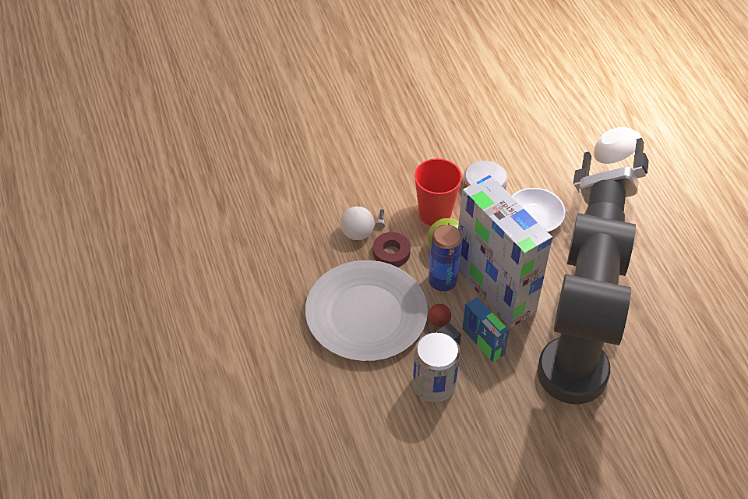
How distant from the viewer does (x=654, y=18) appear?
2551 mm

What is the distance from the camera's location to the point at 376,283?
208.7cm

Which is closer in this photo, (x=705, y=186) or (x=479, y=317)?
(x=479, y=317)

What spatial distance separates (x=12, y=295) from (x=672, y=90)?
1386mm

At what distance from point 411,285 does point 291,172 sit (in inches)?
14.39

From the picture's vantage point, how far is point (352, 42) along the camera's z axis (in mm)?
2491

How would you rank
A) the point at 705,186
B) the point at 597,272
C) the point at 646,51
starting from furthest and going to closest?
the point at 646,51 > the point at 705,186 > the point at 597,272

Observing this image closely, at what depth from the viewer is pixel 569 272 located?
211.5 cm

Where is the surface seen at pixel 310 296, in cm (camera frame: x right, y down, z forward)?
(-11.3, 8.4, 205.3)

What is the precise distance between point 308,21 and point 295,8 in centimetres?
5.4

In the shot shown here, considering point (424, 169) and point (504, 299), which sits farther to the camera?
point (424, 169)

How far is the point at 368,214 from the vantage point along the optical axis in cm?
212.2

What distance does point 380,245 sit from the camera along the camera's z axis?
2.124 m

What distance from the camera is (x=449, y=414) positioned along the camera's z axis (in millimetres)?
1929

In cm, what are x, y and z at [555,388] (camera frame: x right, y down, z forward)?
(30.4, 23.3, 192.6)

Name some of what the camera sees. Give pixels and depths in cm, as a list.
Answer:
- bowl (541, 207): 220.6 cm
- cup (436, 182): 217.4 cm

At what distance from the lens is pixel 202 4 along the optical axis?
256.2cm

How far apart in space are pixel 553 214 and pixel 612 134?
184 mm
